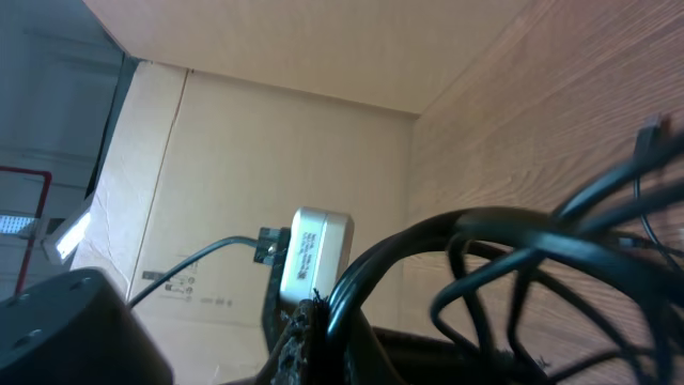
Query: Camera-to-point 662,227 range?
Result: around 28 centimetres
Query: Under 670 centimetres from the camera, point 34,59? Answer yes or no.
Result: yes
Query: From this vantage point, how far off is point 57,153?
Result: around 302 centimetres
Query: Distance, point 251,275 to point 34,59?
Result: around 367 centimetres
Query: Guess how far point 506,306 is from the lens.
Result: around 47 centimetres
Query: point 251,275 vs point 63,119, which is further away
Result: point 63,119
